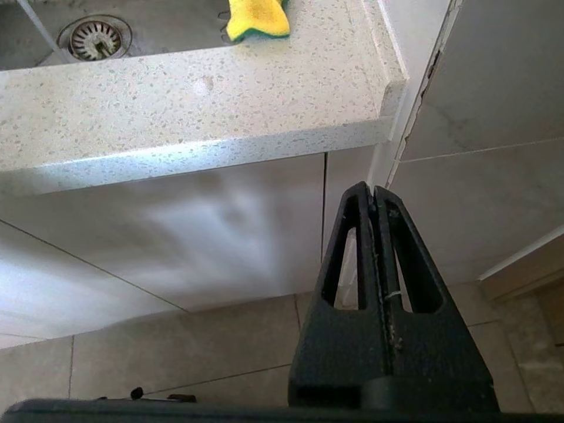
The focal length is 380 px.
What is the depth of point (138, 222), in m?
0.474
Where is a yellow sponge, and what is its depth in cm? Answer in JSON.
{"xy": [264, 21], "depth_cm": 34.2}
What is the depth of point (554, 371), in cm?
116.4
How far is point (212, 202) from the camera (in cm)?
45.9
